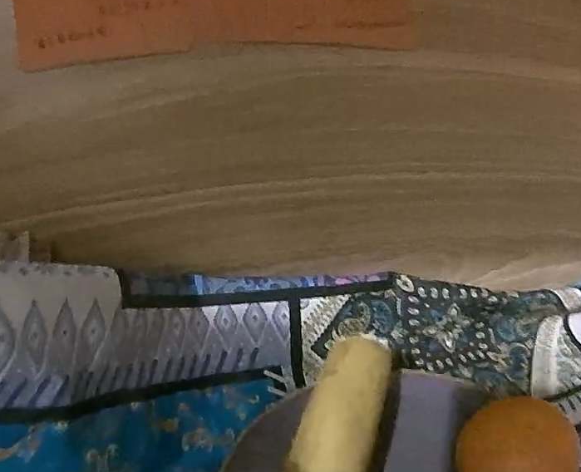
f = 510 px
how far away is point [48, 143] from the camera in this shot Point [48, 143] sits 24.2 centimetres from the camera.
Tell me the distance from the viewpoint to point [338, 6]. Looking through the camera, point [338, 6] is about 25.7 centimetres away.
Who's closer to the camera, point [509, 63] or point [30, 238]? Of point [509, 63] and point [30, 238], the one in front from the camera's view is point [30, 238].
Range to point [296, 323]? Point [296, 323] sits 30.3 centimetres from the camera.
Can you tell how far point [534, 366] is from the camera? The distance between the lens and point [534, 366] is 33.8 centimetres.
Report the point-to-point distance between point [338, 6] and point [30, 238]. Measured point to point, point [338, 6] and point [30, 238] are 20.7 centimetres apart.
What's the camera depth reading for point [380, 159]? From the lens, point [380, 159] is about 30.5 centimetres away.
